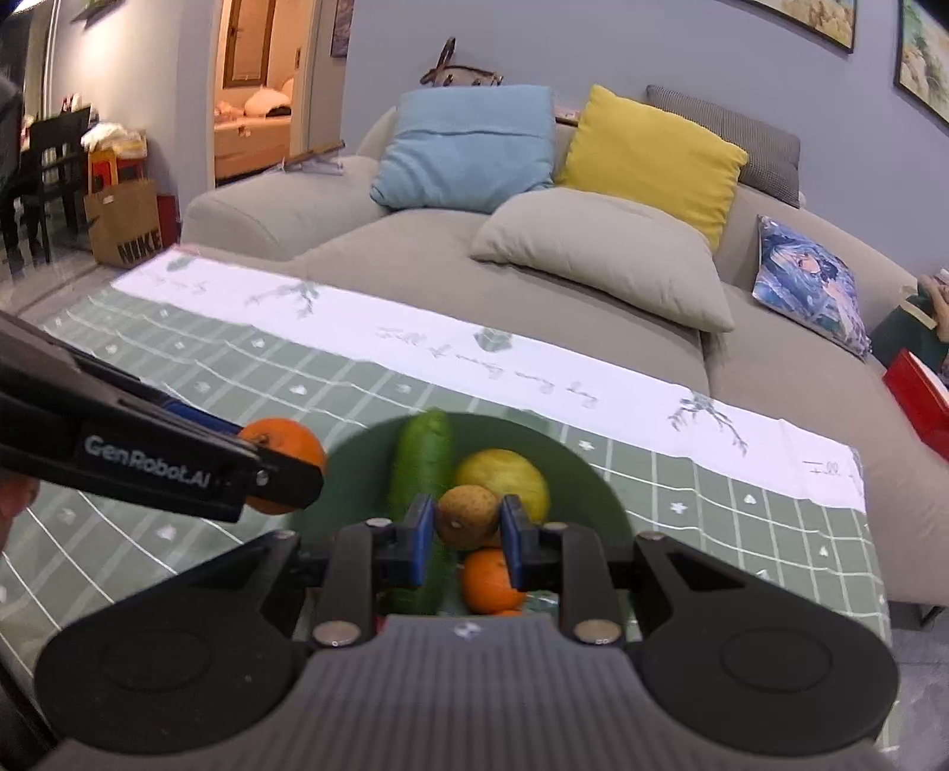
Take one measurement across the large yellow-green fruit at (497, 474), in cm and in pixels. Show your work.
Real span ≈ 5.7 cm
Edge pixels: (465, 459), (549, 499)
Span in pixels = √((549 − 465)² + (499 − 459)²) = 93 px
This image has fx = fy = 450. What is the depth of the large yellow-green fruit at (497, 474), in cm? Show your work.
Depth = focal length × real span / span in pixels = 450 × 5.7 / 93 = 27.6 cm
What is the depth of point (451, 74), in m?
1.103
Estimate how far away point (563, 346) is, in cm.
56.8
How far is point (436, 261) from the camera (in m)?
0.716
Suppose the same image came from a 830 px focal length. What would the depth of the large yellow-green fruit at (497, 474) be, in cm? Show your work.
Depth = focal length × real span / span in pixels = 830 × 5.7 / 93 = 50.9 cm
